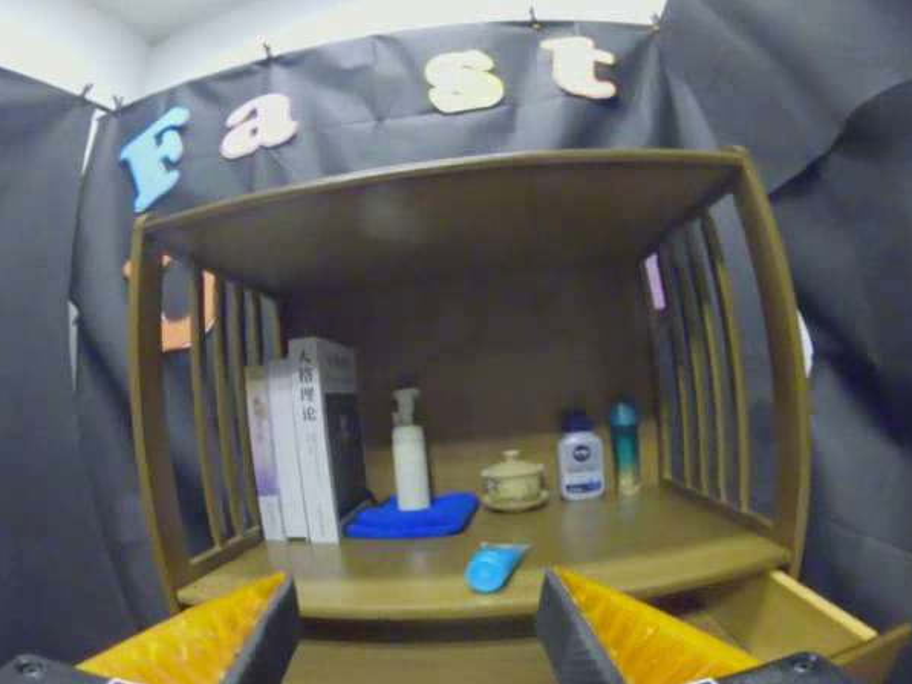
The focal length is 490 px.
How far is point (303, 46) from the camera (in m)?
1.181
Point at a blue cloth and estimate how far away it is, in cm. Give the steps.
Pixel: (384, 521)
Edge pixels: (350, 522), (473, 513)
Size in pixels = √((473 − 350)² + (522 − 513)²) = 123 px
Real size ≈ 14.7 cm
Depth = focal length × real size / size in pixels = 490 × 14.7 / 123 = 58.6 cm
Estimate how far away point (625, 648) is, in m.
0.094
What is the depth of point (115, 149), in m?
1.113
